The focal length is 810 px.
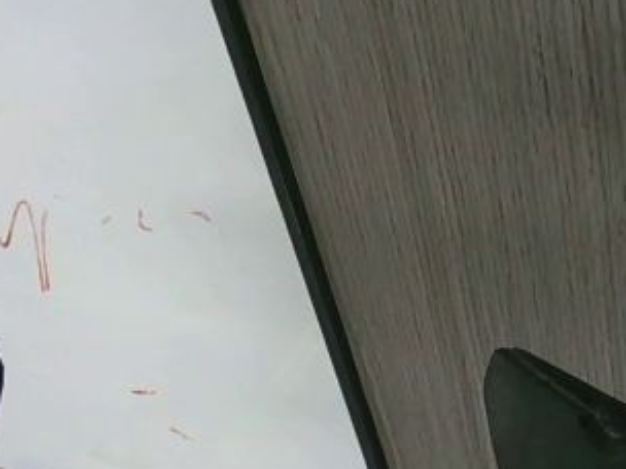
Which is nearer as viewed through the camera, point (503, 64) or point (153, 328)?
point (503, 64)

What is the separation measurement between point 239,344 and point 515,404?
17.2cm

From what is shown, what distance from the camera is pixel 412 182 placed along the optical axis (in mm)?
228

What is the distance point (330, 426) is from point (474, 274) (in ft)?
0.301

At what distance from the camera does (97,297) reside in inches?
12.70

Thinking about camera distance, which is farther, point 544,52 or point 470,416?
point 470,416

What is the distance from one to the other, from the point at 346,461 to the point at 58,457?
0.188 m

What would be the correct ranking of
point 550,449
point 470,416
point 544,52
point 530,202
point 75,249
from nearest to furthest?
point 550,449 → point 544,52 → point 530,202 → point 470,416 → point 75,249

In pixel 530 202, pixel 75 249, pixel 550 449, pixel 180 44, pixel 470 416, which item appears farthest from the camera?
pixel 75 249

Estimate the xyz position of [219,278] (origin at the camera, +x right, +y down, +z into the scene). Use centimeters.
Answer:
(-3.3, 1.6, 28.1)

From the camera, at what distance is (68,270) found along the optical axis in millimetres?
323

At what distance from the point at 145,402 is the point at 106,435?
0.150ft

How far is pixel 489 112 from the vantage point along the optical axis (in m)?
0.207

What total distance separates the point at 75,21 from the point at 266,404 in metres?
0.152

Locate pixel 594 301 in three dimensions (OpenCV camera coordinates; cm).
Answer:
(7.5, 1.8, 21.9)

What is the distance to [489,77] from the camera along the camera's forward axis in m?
0.202

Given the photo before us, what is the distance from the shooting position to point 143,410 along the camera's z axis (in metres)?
0.349

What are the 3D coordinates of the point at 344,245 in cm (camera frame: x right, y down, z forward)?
(1.0, 0.4, 25.1)

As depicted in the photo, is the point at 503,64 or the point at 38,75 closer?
the point at 503,64

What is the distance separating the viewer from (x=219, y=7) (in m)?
0.225

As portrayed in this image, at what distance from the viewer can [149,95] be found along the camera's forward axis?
0.836ft

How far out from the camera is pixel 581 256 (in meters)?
0.214

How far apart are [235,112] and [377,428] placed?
123mm
